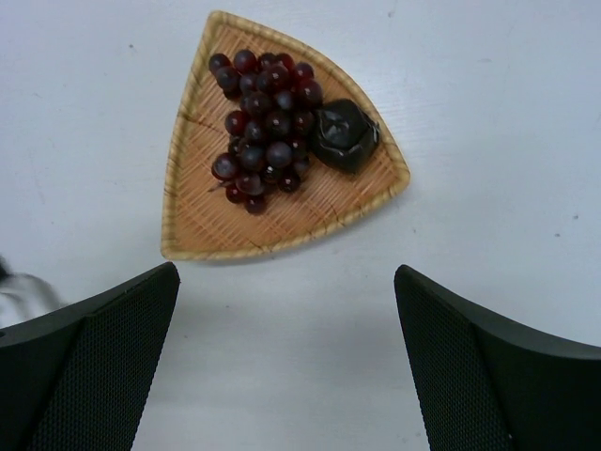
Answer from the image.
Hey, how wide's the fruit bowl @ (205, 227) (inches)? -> 8 in
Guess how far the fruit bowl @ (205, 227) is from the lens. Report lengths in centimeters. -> 35 cm
